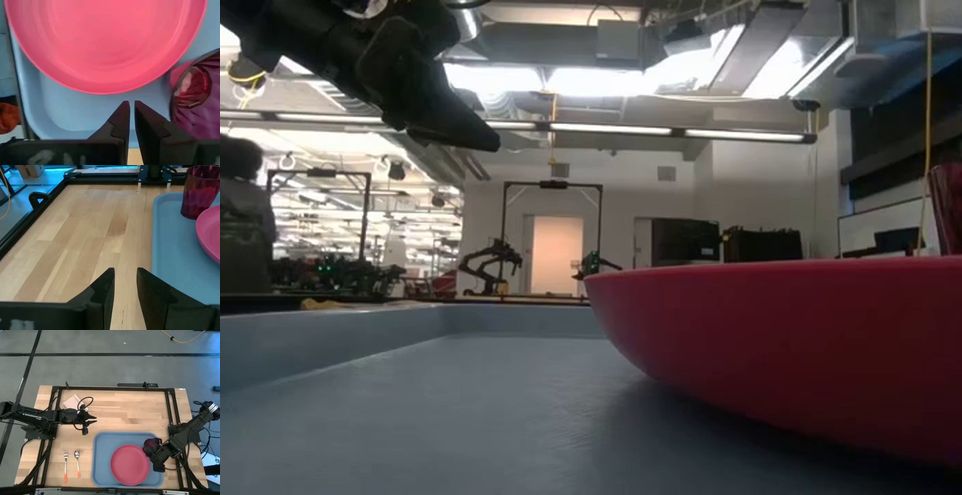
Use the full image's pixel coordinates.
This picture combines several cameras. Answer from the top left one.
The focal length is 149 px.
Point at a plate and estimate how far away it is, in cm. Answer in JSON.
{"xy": [106, 41], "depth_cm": 21.6}
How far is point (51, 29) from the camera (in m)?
0.214
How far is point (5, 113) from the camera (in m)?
0.487
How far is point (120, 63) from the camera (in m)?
0.215
